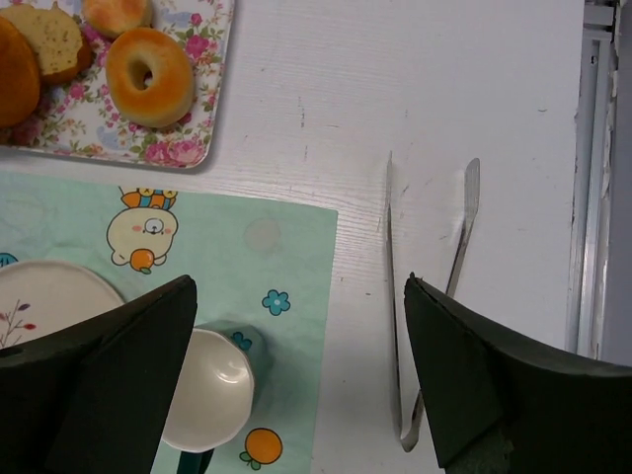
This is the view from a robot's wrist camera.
Operator: Would a move to the left bring the gripper in line with the mint placemat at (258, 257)?
[A] No [B] Yes
Robot: [B]
Operator: how far is the mint placemat in front of gripper along the direction its pointing
[A] 5.9 inches [B] 9.0 inches
Robot: [A]
Operator: Where is the floral tray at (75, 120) left-right relative to the gripper fingers, and how far?
[A] right: 9.8 inches [B] left: 9.8 inches
Robot: [B]
